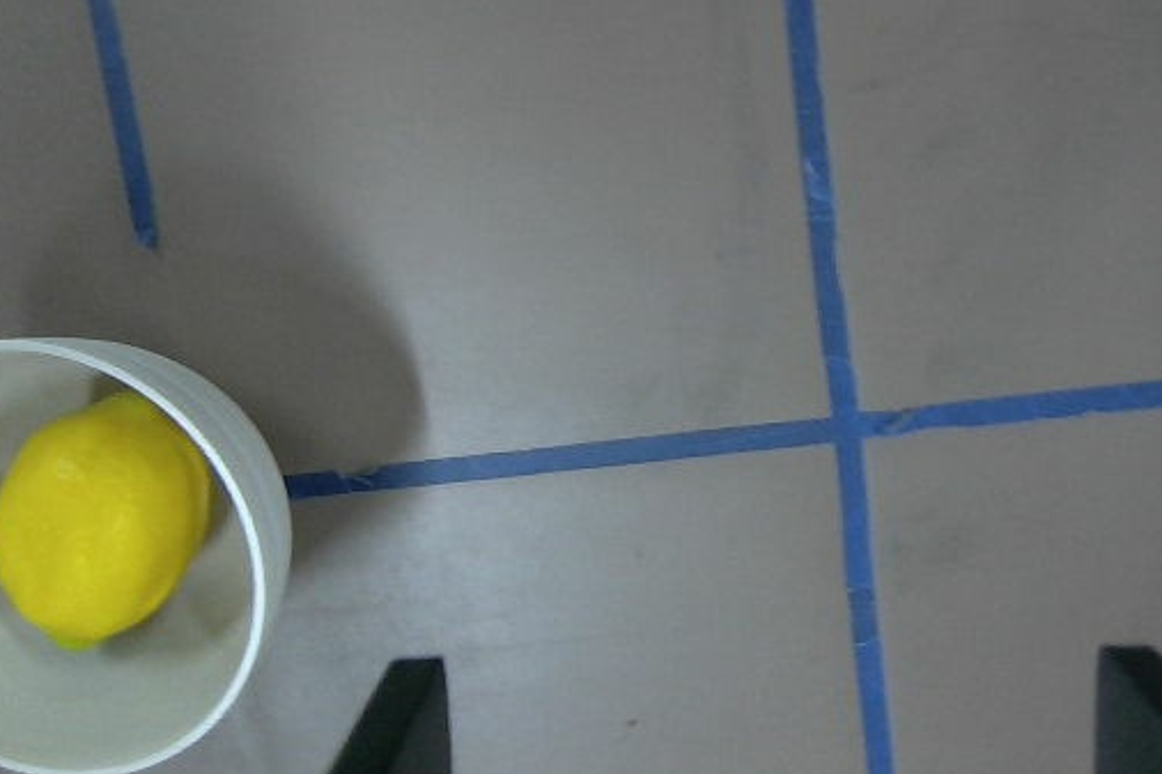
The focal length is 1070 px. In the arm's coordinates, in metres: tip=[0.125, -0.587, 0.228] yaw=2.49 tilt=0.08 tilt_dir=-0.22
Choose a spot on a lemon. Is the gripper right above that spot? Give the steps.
Lemon: at (97, 531)
Going straight down, the gripper lands at: (769, 358)
Offset right in the picture ≈ -0.224 m
Offset up in the picture ≈ -0.045 m
Picture right, in the arm's axes = (cos(yaw), sin(yaw)) = (cos(2.49), sin(2.49)) = (-0.795, 0.606)
Picture up, in the arm's axes = (-sin(yaw), cos(yaw)) = (-0.606, -0.795)
Move = offset right · picture right + offset up · picture up = -0.224 · (-0.795, 0.606) + (-0.045) · (-0.606, -0.795) = (0.205, -0.100) m
Goal = tip + move = (0.125, -0.587) + (0.205, -0.100) = (0.330, -0.687) m
Distance to move = √(0.205² + (-0.100)²) = 0.228 m
Lined up (within 0.02 m)? 0.228 ≥ 0.02, so no
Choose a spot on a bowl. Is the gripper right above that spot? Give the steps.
Bowl: at (47, 710)
Going straight down, the gripper lands at: (769, 358)
Offset right in the picture ≈ -0.261 m
Offset up in the picture ≈ -0.118 m
Picture right, in the arm's axes = (cos(yaw), sin(yaw)) = (cos(2.49), sin(2.49)) = (-0.795, 0.606)
Picture up, in the arm's axes = (-sin(yaw), cos(yaw)) = (-0.606, -0.795)
Move = offset right · picture right + offset up · picture up = -0.261 · (-0.795, 0.606) + (-0.118) · (-0.606, -0.795) = (0.279, -0.064) m
Goal = tip + move = (0.125, -0.587) + (0.279, -0.064) = (0.404, -0.651) m
Distance to move = √(0.279² + (-0.064)²) = 0.286 m
Lined up (within 0.02 m)? 0.286 ≥ 0.02, so no
